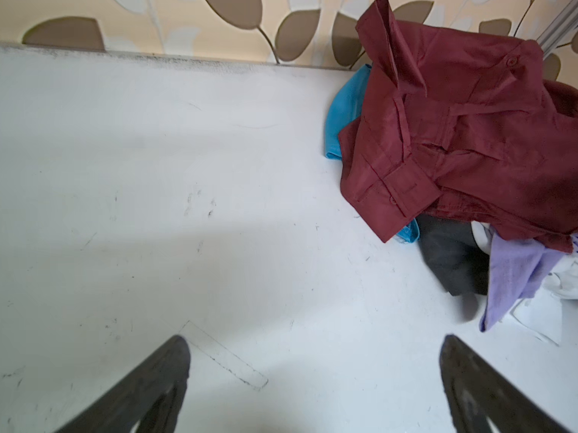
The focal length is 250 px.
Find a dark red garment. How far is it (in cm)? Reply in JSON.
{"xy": [472, 140], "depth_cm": 32.7}
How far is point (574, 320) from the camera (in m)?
0.350
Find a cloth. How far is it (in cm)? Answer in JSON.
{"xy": [454, 257], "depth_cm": 32.6}
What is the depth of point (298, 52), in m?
0.481
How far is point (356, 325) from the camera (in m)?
0.268
